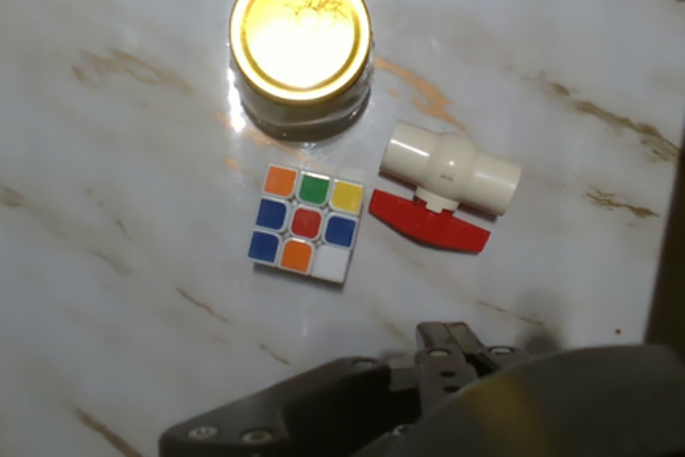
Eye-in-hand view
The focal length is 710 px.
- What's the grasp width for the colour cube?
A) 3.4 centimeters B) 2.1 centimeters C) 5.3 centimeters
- C
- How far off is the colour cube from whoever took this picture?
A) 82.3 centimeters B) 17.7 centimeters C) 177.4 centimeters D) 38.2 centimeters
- D
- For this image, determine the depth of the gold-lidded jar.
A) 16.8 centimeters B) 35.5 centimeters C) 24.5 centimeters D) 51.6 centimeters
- B
